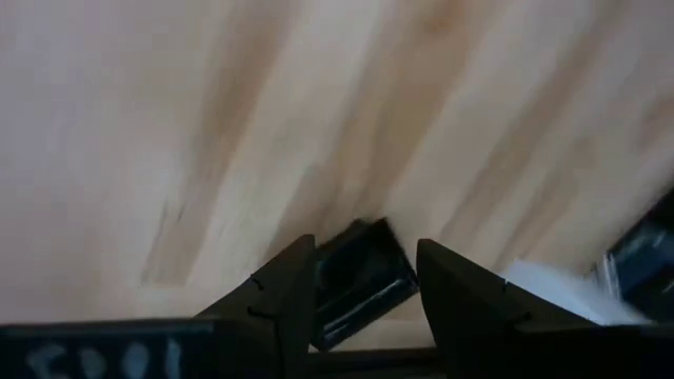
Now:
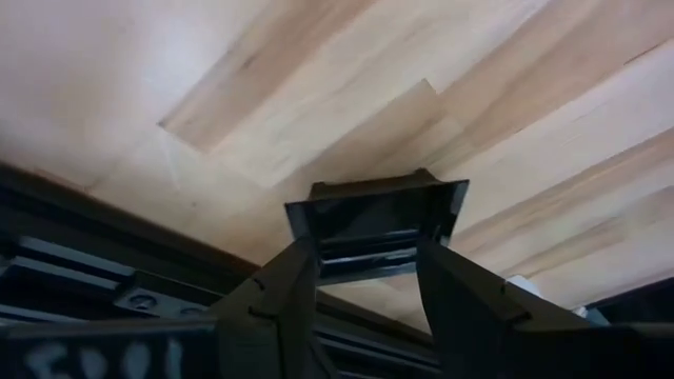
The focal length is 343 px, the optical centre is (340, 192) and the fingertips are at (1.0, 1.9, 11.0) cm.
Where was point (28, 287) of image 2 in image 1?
out of view
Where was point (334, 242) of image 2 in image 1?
[326, 308]
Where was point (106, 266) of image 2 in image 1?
out of view
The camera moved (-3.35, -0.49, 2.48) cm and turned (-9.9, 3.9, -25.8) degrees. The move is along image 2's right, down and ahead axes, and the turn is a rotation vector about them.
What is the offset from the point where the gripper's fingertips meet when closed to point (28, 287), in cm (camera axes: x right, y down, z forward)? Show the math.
In image 1: out of view, so can't triangulate
Estimated depth ≈ 12.4 cm
Right of the camera = (x - centre x) × depth / focal length = (28 - 340) × 12.4 / 343 = -11.3 cm
Down from the camera = (y - centre y) × depth / focal length = (287 - 192) × 12.4 / 343 = 3.4 cm
From the fingertips = (right, down, depth) - fingertips = (-11.3, 3.4, 12.4) - (1.0, 1.9, 11.0) = (-12.3, 1.5, 1.4) cm
Between the fingers? no
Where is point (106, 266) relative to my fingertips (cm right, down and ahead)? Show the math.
In image 1: out of view, so can't triangulate
Estimated depth ≈ 11.9 cm
Right of the camera = (x - centre x) × depth / focal length = (106 - 340) × 11.9 / 343 = -8.1 cm
Down from the camera = (y - centre y) × depth / focal length = (266 - 192) × 11.9 / 343 = 2.6 cm
From the fingertips = (right, down, depth) - fingertips = (-8.1, 2.6, 11.9) - (1.0, 1.9, 11.0) = (-9.1, 0.7, 0.9) cm
Between the fingers? no
